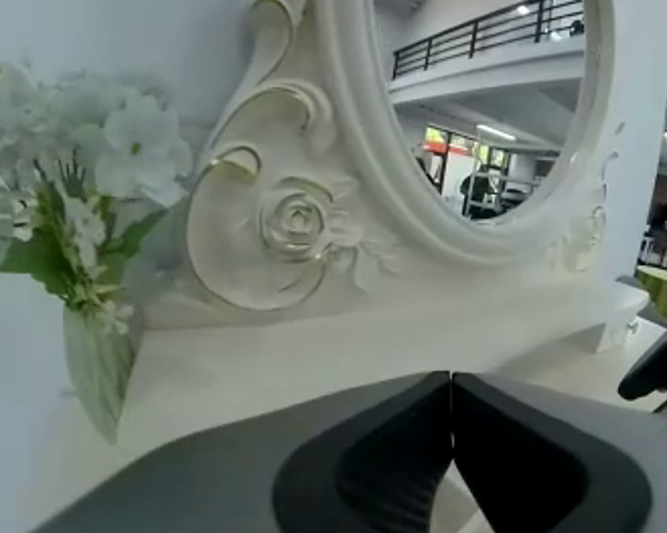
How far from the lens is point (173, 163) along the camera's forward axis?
222 mm

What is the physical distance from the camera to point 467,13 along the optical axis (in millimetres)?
3160

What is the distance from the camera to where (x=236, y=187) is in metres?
0.24

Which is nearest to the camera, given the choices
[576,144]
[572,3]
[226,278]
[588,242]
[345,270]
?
[226,278]

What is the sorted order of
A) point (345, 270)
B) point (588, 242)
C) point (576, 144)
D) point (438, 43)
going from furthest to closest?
point (438, 43) > point (588, 242) > point (576, 144) > point (345, 270)

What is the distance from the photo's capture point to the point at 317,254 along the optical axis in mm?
255

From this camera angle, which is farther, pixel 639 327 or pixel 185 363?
pixel 639 327

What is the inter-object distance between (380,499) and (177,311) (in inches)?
8.82

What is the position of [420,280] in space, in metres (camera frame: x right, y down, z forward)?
(0.093, 0.017, 0.326)

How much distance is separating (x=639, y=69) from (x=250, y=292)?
2.735 ft

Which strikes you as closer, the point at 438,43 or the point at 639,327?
the point at 639,327

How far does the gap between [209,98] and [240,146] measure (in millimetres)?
62

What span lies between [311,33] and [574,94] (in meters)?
3.68

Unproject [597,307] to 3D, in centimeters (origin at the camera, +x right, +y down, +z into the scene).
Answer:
(37.9, 7.5, 34.3)

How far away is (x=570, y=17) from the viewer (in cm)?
206.5

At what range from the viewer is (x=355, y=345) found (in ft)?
0.87

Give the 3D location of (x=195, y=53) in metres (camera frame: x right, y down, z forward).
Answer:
(-0.126, -0.165, 0.227)

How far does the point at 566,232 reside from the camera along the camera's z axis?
39.4 centimetres

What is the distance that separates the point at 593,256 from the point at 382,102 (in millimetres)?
512

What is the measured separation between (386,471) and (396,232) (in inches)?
9.37

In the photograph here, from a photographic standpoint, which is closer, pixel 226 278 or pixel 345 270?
pixel 226 278

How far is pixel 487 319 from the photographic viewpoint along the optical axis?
1.028ft

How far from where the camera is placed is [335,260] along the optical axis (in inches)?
11.17
